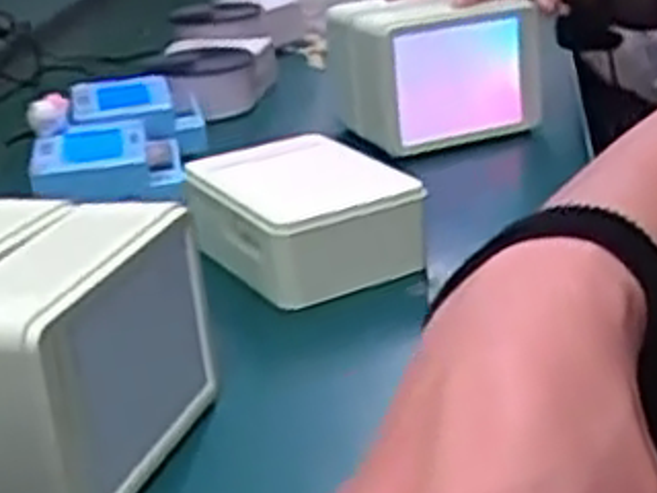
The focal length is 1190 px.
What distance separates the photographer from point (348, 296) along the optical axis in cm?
69.2

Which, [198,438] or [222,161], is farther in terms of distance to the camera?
[222,161]

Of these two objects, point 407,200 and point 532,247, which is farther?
point 407,200

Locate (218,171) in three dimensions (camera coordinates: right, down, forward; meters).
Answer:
(-0.067, -0.046, 0.744)

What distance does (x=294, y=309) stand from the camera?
676 millimetres

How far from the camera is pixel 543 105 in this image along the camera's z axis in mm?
922

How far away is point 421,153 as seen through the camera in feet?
2.96

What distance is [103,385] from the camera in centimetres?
53.5

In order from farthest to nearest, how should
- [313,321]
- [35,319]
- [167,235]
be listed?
[313,321] → [167,235] → [35,319]

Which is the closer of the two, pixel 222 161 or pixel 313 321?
pixel 313 321

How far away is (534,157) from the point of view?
920mm

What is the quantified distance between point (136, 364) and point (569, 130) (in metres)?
0.49

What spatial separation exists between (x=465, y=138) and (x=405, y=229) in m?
0.24

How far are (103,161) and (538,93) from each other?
0.33 metres

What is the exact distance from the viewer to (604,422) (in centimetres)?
24.3

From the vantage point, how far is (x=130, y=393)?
1.793 ft

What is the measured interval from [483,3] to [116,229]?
465 mm

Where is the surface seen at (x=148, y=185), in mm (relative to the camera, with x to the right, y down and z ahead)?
(-121, -41, 819)

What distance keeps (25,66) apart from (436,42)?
0.55 meters

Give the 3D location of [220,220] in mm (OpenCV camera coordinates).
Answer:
(-63, -15, 711)

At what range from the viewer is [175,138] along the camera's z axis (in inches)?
35.72

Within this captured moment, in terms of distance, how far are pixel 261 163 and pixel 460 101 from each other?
0.20 metres

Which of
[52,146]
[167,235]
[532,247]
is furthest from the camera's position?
[52,146]
